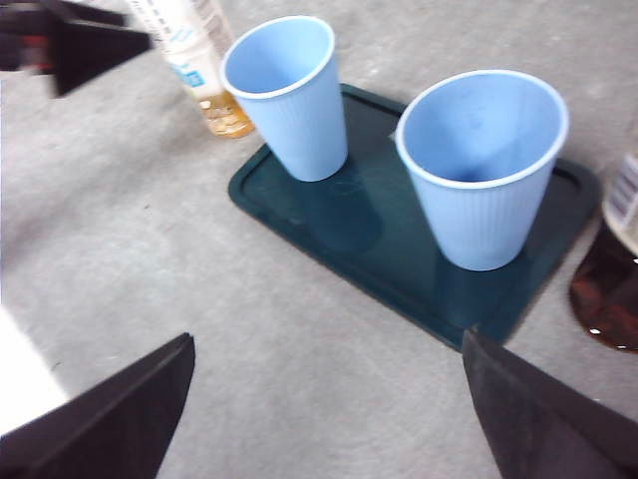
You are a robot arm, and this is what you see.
How would you describe where the cup at pixel <481, 137> is, relative to the fingers, on all three gripper axes in mm?

right by 97 mm, up by 29 mm, forward by 184 mm

By how much should the gripper move forward to bring its tips level with the tray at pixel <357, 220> in mm?

232 mm

How far laterally do the gripper fingers have to travel to be aligned with the tray in mm?

right by 24 mm

how much do i slide the jaws over and up or down so they're lined up on the bottle at pixel <189, 30>
Use mm.

left by 108 mm, up by 96 mm

Range to the bottle at pixel <189, 30> in mm?

354 mm

